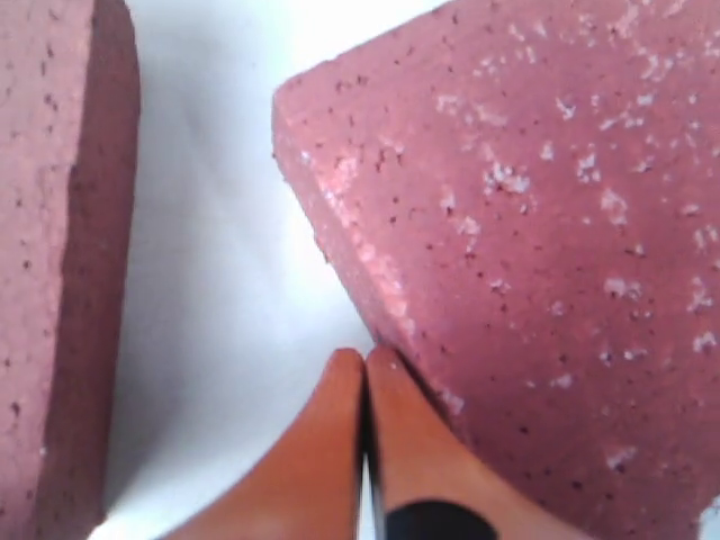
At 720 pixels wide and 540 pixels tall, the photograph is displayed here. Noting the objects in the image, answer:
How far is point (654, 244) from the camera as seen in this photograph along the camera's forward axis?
0.111 metres

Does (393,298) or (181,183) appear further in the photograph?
(181,183)

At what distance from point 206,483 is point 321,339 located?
4.6 cm

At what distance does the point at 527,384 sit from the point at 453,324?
0.018 meters

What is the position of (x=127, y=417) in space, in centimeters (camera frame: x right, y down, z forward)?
(-5.8, 4.3, 14.0)

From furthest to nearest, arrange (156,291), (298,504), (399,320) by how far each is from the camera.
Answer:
(156,291) > (399,320) > (298,504)

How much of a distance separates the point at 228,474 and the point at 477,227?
91mm

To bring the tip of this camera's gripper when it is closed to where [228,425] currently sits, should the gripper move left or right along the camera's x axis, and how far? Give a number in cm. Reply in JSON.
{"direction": "left", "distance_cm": 3.5}

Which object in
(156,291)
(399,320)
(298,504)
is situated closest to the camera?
(298,504)

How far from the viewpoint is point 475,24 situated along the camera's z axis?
0.111 m

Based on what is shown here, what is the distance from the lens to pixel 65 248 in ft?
0.315

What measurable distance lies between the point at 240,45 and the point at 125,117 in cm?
4.1

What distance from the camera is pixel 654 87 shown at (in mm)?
115

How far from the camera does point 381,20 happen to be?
0.161 m

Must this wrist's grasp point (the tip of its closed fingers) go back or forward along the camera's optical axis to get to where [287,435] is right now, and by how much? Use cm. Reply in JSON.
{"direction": "back", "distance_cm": 3.7}

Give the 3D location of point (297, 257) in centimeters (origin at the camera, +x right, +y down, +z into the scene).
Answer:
(-1.7, 0.3, 15.1)

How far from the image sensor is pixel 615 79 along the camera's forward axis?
0.373ft

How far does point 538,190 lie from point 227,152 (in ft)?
0.273

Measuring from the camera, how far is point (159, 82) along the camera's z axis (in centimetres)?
15.0

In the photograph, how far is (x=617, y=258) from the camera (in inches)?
4.33

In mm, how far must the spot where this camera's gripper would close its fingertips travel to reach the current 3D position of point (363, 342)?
32

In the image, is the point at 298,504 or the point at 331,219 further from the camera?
the point at 331,219

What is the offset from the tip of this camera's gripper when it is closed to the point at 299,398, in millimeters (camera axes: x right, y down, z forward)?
(-17, 9, 27)

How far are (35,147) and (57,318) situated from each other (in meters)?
0.029

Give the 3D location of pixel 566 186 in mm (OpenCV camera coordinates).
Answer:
(41, -12, 110)

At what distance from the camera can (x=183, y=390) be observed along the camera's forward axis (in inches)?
5.62

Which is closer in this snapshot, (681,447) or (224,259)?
(681,447)
